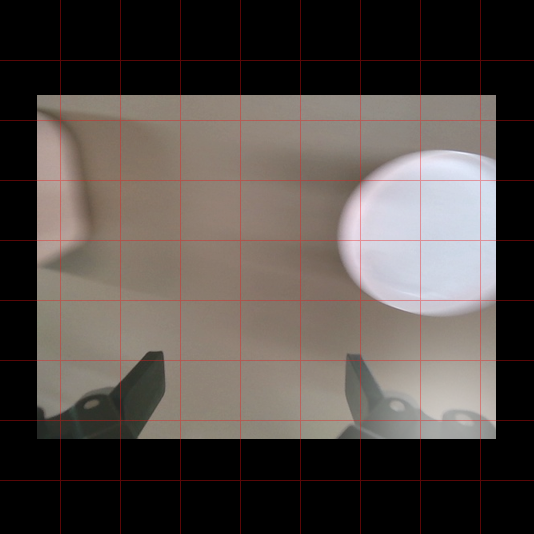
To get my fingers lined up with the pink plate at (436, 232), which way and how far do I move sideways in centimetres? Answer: Right: 19.1 centimeters
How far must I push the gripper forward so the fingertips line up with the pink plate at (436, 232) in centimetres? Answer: Approx. 18.9 centimeters
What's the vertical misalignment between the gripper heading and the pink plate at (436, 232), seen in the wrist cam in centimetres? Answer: Up: 5.6 centimeters
